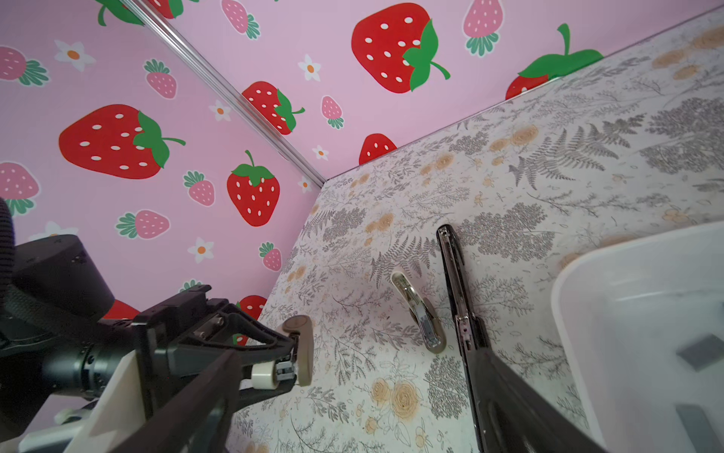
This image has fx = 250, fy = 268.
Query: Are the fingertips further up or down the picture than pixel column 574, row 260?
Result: In the picture, the fingertips appear further down.
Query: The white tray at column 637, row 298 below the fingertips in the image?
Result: No.
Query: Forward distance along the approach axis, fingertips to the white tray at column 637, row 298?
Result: Approx. 111 mm.
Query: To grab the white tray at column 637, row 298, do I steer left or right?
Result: Right, as far as I can tell.
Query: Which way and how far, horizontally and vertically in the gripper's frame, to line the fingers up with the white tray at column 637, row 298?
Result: Shift 256 mm to the right and 75 mm down.
